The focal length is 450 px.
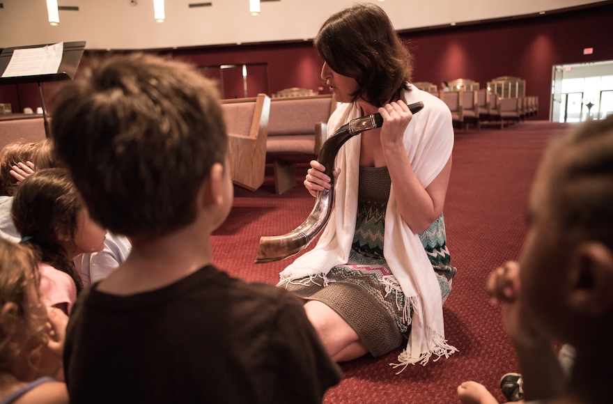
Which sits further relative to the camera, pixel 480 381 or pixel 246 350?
pixel 480 381

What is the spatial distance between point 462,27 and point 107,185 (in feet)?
48.8

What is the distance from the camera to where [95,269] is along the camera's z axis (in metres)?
1.46

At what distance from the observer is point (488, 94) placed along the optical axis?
34.8ft

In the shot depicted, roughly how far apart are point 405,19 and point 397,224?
12681mm

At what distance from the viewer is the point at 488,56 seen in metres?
13.7

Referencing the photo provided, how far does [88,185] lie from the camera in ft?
1.75

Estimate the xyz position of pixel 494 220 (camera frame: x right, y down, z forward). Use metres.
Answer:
(1.30, 0.13, 3.09)

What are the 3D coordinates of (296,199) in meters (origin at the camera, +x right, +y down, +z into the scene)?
(-0.09, -0.02, 4.06)

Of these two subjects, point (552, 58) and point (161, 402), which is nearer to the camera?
point (161, 402)

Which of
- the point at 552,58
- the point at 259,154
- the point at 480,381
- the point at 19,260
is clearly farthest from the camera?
the point at 552,58

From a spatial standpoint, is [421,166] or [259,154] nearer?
[421,166]

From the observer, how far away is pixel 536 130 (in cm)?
1012

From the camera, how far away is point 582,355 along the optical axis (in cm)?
44

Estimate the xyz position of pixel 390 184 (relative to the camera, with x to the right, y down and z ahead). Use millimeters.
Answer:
(291, -62, 1552)

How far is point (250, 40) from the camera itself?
13.6 meters

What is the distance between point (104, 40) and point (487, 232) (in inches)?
517

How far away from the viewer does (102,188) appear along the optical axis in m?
0.52

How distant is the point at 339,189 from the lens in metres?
1.67

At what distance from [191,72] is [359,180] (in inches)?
44.5

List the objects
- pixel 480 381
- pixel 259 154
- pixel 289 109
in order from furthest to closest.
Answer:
pixel 289 109
pixel 259 154
pixel 480 381

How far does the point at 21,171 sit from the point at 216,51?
1375cm

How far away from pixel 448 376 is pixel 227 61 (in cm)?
1443
